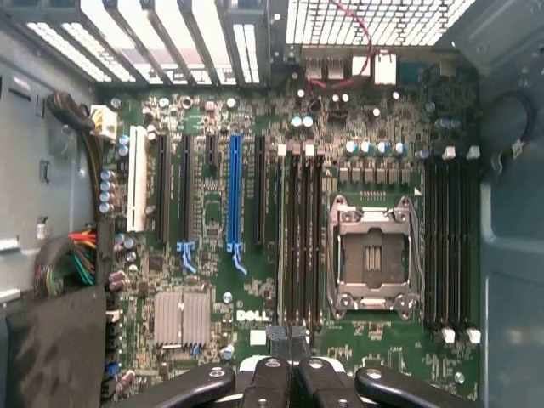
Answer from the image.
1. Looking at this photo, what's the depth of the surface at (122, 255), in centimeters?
Its depth is about 28.3 centimeters.
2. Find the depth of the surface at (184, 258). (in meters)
Approximately 0.268 meters.
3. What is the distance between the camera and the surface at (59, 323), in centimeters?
Estimated at 20.2 centimeters.
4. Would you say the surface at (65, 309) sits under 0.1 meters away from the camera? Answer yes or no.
No.
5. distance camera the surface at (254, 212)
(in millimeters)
Roughly 280 millimeters.
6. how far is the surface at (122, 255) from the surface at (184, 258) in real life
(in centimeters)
About 5.9 centimeters, straight-line.
